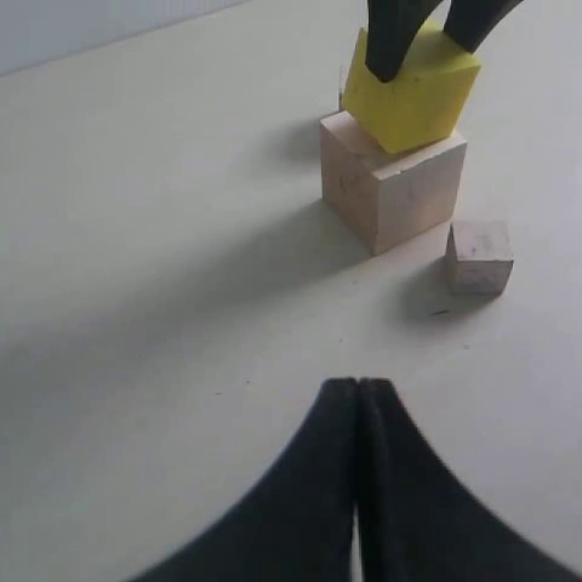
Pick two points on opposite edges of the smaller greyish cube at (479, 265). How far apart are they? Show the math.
Physical size: about 5.3 cm
Edge pixels: (479, 222), (479, 294)
Apparent size = 294 - 222 = 72 px
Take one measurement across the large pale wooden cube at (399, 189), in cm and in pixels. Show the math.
Physical size: about 10.8 cm
Edge pixels: (323, 176), (455, 200)
Apparent size = sqrt((455 - 323)^2 + (200 - 176)^2) = 134 px
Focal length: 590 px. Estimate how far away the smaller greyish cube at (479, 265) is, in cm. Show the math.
Depth = focal length * physical size / apparent size = 590 * 5.3 / 72 = 43.4 cm
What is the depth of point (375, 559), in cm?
7.6
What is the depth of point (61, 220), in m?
0.488
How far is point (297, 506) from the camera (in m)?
0.073
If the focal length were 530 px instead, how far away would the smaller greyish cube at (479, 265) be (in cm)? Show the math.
Depth = focal length * physical size / apparent size = 530 * 5.3 / 72 = 39.0 cm
